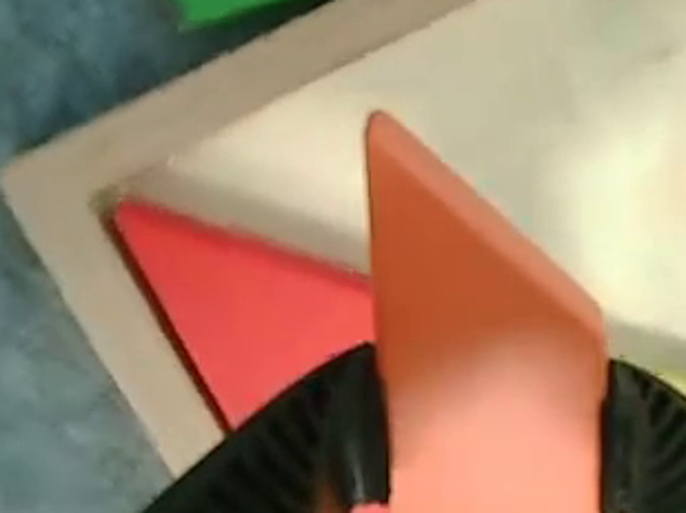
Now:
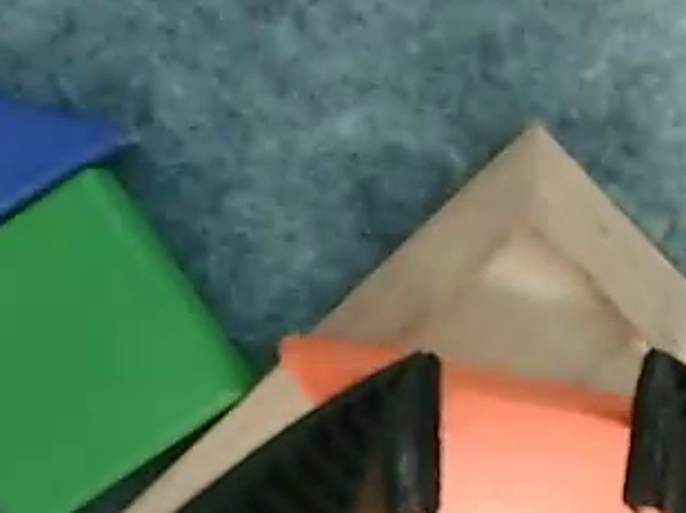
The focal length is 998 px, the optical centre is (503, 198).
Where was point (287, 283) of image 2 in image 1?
out of view
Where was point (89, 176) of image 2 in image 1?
out of view
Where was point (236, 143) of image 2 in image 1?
out of view
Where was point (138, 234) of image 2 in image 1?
out of view
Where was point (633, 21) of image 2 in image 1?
out of view
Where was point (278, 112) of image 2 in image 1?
out of view
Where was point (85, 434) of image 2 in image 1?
out of view
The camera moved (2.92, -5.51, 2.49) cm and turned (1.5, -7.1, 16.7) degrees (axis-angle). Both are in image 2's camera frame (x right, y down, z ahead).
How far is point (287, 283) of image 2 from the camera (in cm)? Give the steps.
Match in image 1: out of view, so can't triangulate
Estimated depth ~ 13.7 cm
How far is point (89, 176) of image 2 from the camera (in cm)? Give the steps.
Match in image 1: out of view, so can't triangulate
Estimated depth ~ 12.8 cm
